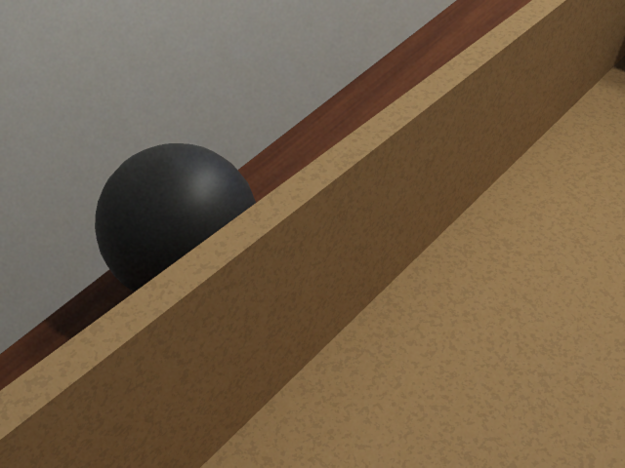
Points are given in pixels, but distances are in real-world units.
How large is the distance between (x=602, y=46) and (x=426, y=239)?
0.494 feet

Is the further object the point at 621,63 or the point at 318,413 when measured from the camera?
the point at 621,63

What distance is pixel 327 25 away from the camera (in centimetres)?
90.5

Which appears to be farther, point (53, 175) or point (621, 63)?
point (53, 175)

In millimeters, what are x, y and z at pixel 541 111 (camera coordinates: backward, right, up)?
(-323, 101, 54)

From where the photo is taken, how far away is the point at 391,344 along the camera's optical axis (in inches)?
9.90

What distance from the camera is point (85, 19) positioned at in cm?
59.6

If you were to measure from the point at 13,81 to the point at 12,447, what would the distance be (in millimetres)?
478

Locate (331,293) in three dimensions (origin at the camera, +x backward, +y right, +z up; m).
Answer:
(-0.235, 0.006, -0.019)

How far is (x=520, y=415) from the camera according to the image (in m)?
0.231

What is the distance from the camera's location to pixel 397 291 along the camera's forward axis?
27.0 centimetres

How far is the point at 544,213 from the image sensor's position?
30.1 cm

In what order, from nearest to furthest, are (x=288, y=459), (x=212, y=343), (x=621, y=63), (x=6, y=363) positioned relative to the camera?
(x=212, y=343) → (x=288, y=459) → (x=6, y=363) → (x=621, y=63)

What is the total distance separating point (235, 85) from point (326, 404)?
2.011 ft

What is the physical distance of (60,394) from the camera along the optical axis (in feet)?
0.498

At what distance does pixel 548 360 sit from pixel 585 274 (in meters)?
0.046

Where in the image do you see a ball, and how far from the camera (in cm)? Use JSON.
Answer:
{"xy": [165, 208], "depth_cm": 23.0}

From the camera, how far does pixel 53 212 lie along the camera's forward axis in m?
0.655
